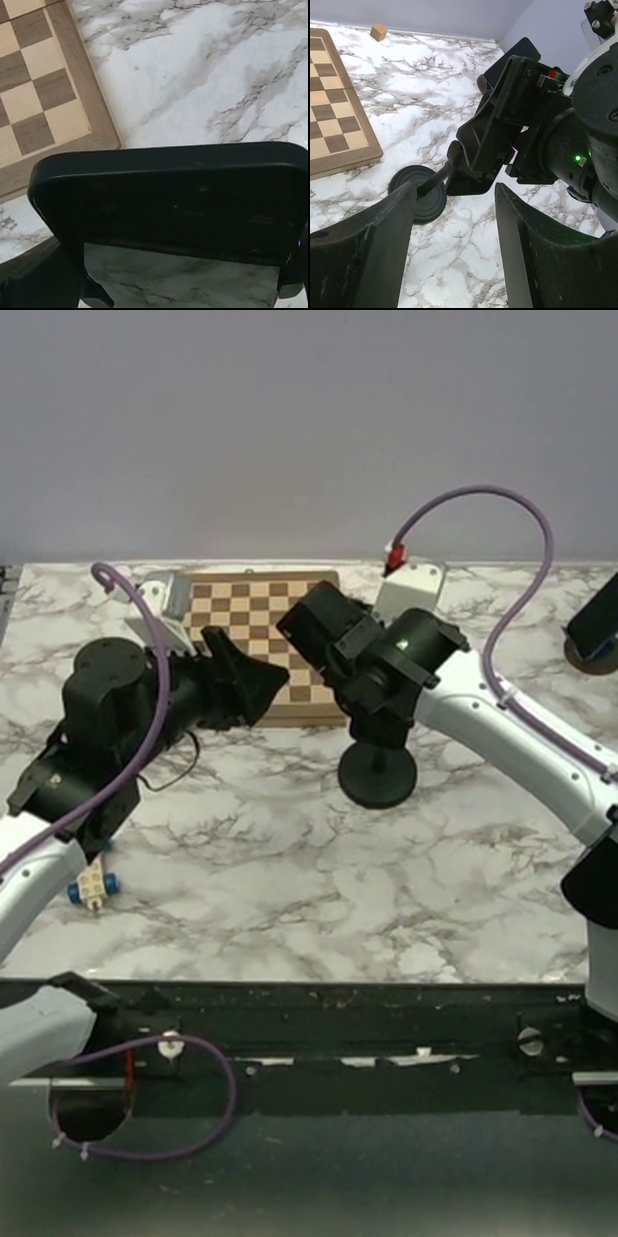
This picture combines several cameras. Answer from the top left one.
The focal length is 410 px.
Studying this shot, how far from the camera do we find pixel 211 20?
1.281 feet

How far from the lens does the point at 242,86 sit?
377 mm

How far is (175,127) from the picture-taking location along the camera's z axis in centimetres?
38.0

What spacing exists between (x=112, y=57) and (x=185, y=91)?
7.7 centimetres

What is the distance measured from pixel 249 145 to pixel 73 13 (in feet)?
1.154

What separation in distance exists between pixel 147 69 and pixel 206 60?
5.5cm

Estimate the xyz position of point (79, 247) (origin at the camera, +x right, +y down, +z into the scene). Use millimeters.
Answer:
(-23, 29, 129)

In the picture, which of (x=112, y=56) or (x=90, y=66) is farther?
(x=112, y=56)

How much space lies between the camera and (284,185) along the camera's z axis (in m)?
0.096

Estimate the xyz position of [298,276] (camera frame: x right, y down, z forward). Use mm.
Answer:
(52, 44, 140)

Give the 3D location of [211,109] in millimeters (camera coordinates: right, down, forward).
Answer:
(54, -41, 378)

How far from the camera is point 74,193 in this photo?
105 mm

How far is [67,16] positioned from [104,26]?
0.036m

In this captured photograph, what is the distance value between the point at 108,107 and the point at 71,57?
0.053 m

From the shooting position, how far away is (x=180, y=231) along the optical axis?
0.117 m

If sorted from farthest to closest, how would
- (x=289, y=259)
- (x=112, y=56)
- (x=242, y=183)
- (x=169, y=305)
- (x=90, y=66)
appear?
1. (x=112, y=56)
2. (x=90, y=66)
3. (x=169, y=305)
4. (x=289, y=259)
5. (x=242, y=183)

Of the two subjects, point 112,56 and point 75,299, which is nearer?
point 75,299

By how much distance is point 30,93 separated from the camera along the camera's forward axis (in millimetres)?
376

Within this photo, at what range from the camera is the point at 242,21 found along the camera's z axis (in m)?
0.386

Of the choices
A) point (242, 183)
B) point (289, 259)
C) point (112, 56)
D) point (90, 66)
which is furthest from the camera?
point (112, 56)

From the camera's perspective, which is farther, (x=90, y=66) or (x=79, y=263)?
(x=90, y=66)

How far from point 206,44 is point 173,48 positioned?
3.0 cm

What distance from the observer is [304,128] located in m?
0.364
